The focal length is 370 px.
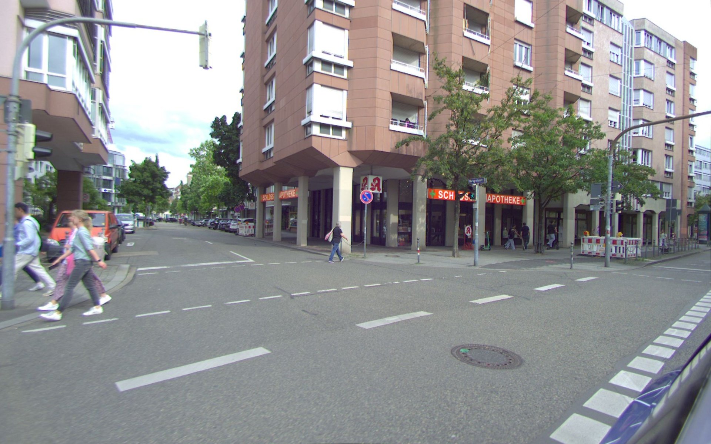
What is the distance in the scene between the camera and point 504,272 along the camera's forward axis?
1247 centimetres

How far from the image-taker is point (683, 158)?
37.9m

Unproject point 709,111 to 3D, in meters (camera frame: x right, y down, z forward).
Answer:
(12.98, -3.71, 13.30)

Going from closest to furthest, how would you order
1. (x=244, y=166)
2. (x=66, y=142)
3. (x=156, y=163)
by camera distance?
(x=66, y=142) → (x=244, y=166) → (x=156, y=163)

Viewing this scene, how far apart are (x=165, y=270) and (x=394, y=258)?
9143mm

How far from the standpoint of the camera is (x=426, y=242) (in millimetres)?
24813

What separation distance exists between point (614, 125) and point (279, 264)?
106ft

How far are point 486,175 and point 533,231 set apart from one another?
11876 millimetres

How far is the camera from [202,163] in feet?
187

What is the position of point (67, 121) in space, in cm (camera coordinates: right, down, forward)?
(-1086, -355, 1409)

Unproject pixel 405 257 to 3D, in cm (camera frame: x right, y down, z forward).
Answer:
(247, 174, 1660)

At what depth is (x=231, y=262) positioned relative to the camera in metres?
13.1

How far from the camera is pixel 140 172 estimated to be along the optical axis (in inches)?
1994

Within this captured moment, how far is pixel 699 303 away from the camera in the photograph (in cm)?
761

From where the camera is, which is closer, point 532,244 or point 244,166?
point 532,244

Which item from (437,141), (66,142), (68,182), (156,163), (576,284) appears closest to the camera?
(576,284)

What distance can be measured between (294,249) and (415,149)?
27.6 feet

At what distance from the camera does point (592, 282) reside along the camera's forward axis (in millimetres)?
10446

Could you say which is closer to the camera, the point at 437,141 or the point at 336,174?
the point at 437,141

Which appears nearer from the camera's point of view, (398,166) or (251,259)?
(251,259)

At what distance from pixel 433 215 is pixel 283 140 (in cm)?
1112

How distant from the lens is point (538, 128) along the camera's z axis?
2071cm

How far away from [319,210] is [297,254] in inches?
640
